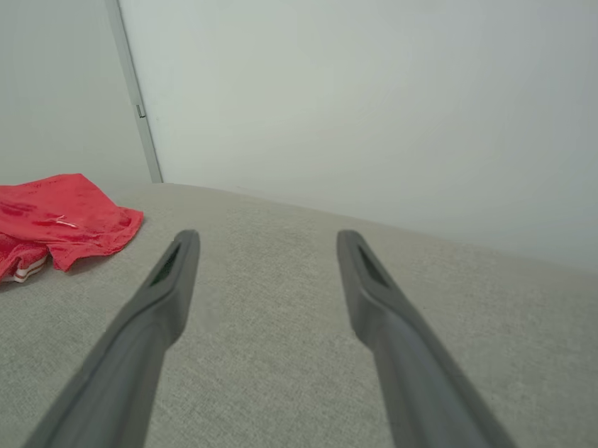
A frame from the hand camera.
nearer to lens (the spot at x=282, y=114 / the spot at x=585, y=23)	The spot at x=585, y=23
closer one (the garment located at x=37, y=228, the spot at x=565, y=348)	The spot at x=565, y=348
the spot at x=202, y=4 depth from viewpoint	64.3 cm
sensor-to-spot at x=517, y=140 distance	48.1 cm
